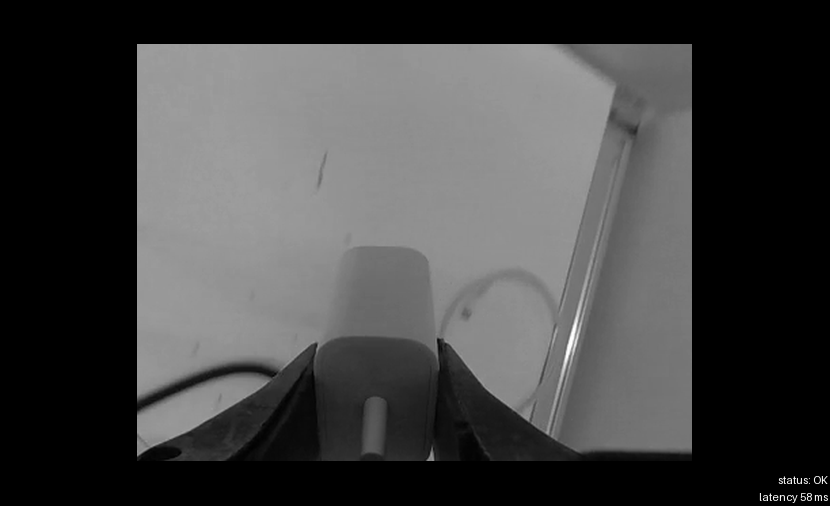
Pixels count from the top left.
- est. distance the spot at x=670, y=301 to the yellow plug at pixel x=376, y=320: 42.9 cm
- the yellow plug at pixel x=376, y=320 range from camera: 11.9 cm
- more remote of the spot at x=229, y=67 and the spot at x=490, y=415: the spot at x=229, y=67
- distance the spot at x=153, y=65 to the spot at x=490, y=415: 28.9 cm
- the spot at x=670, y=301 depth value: 47.6 cm
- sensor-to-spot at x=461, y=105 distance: 40.5 cm
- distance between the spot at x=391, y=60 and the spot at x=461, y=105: 6.5 cm
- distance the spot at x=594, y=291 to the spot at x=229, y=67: 38.5 cm
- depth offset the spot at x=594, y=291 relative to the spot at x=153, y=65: 23.4 cm
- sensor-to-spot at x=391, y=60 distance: 37.1 cm
